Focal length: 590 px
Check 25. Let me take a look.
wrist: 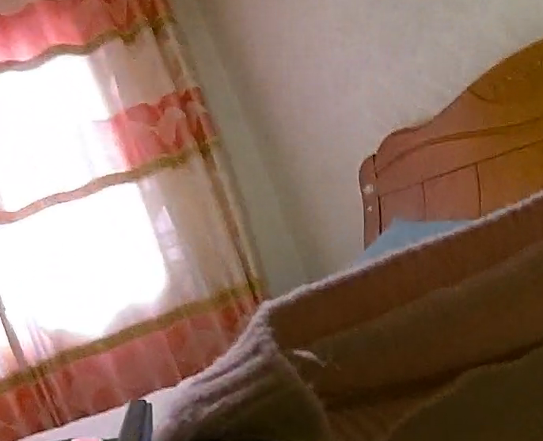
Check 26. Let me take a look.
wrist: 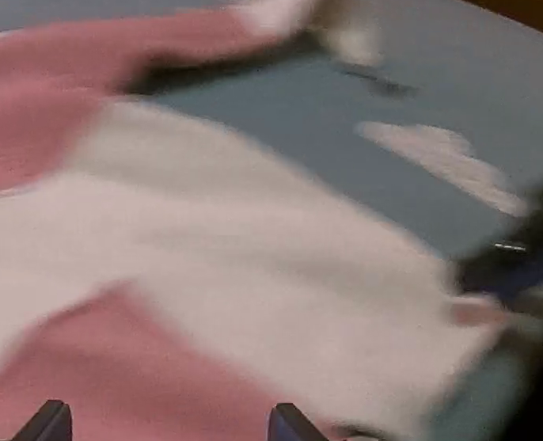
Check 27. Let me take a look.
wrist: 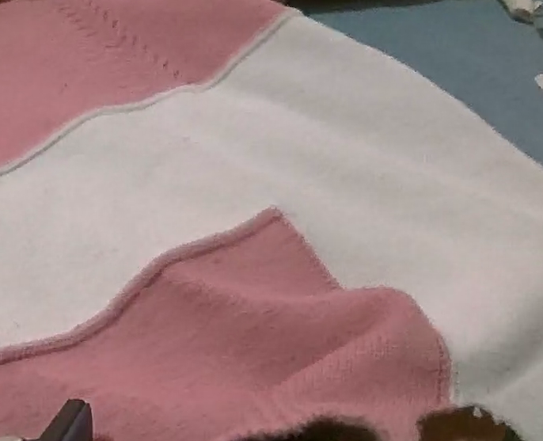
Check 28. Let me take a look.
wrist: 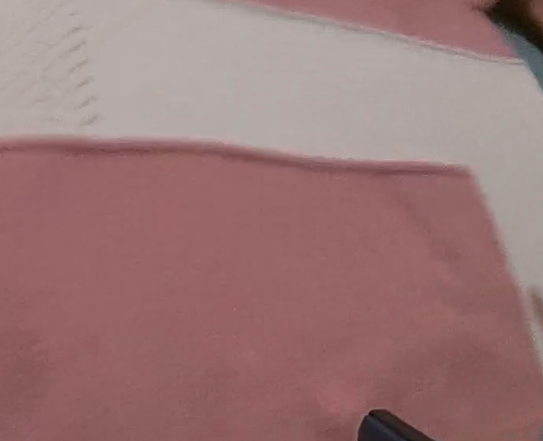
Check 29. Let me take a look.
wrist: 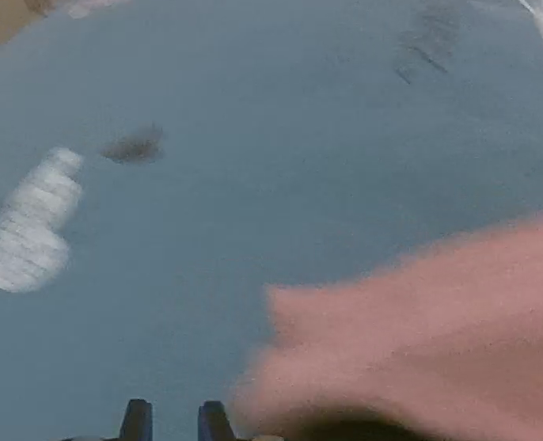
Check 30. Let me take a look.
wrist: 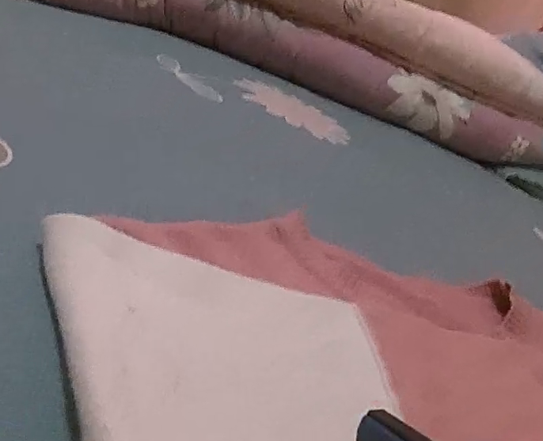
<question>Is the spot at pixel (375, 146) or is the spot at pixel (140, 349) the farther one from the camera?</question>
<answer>the spot at pixel (375, 146)</answer>
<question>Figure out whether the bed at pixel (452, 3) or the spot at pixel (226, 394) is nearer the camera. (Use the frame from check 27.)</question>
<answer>the spot at pixel (226, 394)</answer>
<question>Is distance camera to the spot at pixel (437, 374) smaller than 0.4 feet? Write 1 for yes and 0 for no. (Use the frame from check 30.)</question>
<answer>0</answer>
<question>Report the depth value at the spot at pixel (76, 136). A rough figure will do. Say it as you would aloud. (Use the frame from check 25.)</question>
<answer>eight feet</answer>
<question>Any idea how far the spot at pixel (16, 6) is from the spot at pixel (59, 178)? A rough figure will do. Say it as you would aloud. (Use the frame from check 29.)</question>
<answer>four feet</answer>
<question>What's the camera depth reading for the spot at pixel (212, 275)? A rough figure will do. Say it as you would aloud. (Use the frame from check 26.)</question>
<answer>one foot</answer>
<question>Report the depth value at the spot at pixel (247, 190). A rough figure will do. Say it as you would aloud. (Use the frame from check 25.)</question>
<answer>nine feet</answer>
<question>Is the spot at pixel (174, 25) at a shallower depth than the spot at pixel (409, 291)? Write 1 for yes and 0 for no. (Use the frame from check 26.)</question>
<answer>0</answer>
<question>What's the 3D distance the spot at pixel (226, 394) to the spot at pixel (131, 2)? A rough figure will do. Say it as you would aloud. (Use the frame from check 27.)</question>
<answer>one foot</answer>
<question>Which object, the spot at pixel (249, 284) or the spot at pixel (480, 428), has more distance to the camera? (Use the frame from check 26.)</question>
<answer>the spot at pixel (249, 284)</answer>
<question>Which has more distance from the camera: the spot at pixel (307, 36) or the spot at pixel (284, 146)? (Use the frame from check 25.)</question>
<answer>the spot at pixel (284, 146)</answer>
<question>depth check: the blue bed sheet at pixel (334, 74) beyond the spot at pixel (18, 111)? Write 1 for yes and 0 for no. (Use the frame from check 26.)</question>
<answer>1</answer>
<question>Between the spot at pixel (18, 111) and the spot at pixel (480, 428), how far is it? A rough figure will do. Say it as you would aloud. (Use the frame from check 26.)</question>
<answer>one foot</answer>
